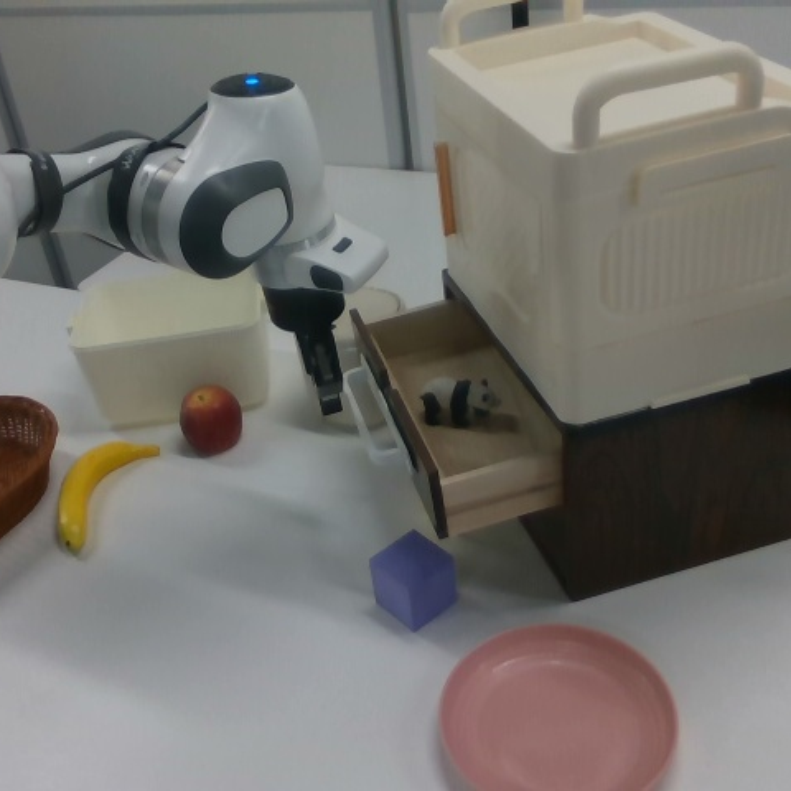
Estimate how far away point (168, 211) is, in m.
0.77
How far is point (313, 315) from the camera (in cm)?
92.6
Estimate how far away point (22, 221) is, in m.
0.77
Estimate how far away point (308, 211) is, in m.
0.86
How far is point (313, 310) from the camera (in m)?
0.92
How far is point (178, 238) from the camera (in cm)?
77.3
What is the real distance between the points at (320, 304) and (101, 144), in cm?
23.5
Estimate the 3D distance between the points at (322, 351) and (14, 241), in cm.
35.8
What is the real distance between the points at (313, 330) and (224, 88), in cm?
23.7
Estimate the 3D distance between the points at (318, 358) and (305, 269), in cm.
10.5
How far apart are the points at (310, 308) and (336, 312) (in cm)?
3.1
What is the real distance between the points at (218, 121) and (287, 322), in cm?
20.9
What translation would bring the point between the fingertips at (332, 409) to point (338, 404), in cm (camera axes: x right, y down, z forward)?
0.8, -0.5, -1.9
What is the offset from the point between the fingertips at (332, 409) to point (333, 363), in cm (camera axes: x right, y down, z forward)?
0.4, -4.6, -5.6
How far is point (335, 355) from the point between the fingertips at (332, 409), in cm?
8.3
